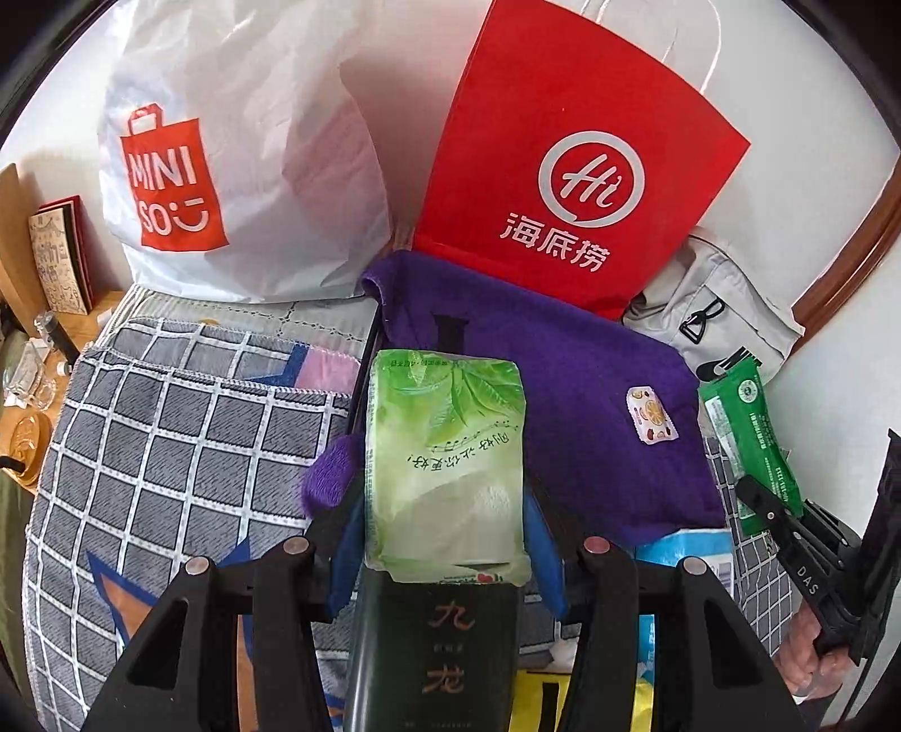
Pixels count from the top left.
The red paper bag at [580, 161] is fixed in place. Closer to the camera or farther from it: which way does the light green tissue pack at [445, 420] have to go to reach it?
farther
Is the width of the light green tissue pack under 1 inch? Reply YES or NO.
NO
with the red paper bag at [580, 161] as reference, is the light green tissue pack up or down in the image
down
